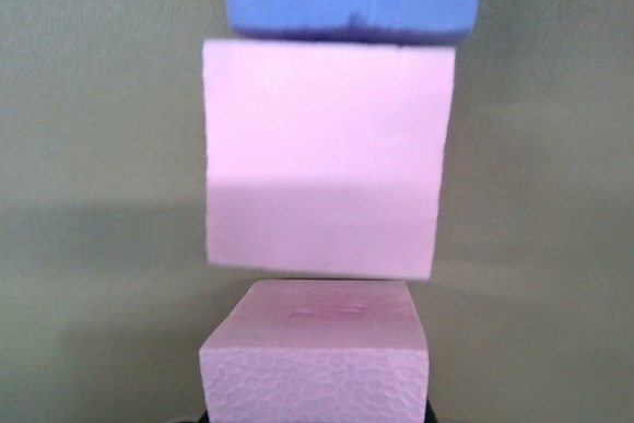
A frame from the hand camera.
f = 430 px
What's the grasp width for the pink block at (326, 133)? Report lengths in centimetres. A rough figure will do. -> ~6 cm
how far away is the pink block at (326, 133) from the camera in this shot
Report lengths in centimetres. A rough figure will do. -> ~10 cm
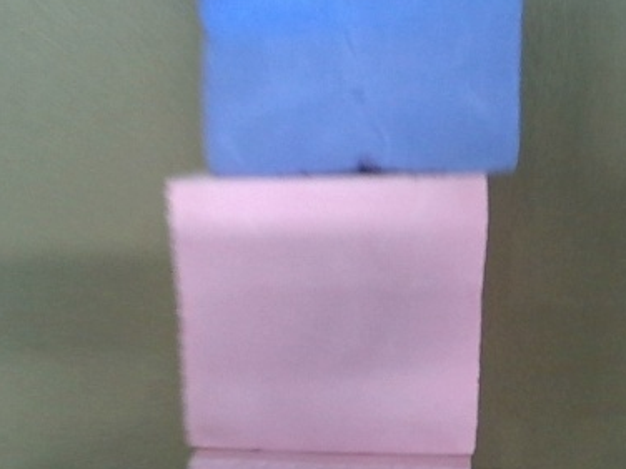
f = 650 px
how far away is the pink block at (330, 291) from the camera in this shot
Report lengths in centimetres. A rough figure will do. -> ~13 cm
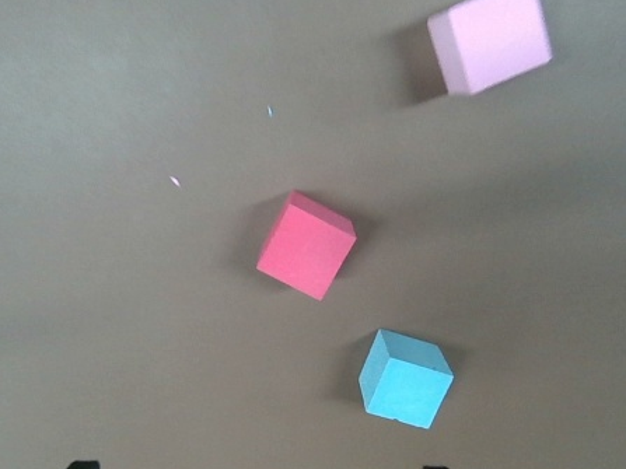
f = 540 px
how far away is the light blue cube from the camera in this shot
Report lengths in centimetres. A rough figure will do. -> ~48 cm
